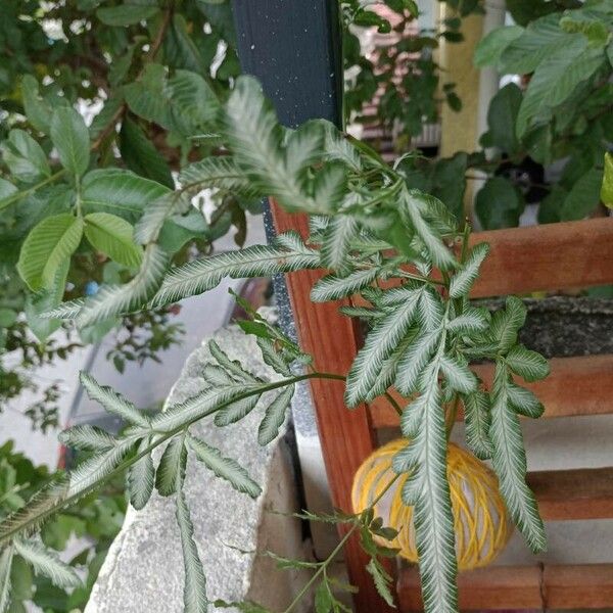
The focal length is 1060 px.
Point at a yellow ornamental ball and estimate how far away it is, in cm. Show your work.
Location: (466, 504)
Edge pixels: (354, 477), (509, 528)
Size in pixels = √((509 − 354)² + (528 − 477)²) = 163 px
Real size ≈ 10.1 cm
Depth = focal length × real size / size in pixels = 1060 × 10.1 / 163 = 65.7 cm
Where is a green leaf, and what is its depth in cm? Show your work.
Location: (512, 464)
Edge pixels: (498, 362), (534, 552)
Size in pixels = √((534 − 498)² + (552 − 362)²) = 193 px
Real size ≈ 9.4 cm
Depth = focal length × real size / size in pixels = 1060 × 9.4 / 193 = 51.6 cm
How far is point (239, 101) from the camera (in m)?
0.383
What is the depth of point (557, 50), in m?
0.593
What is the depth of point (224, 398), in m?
0.564
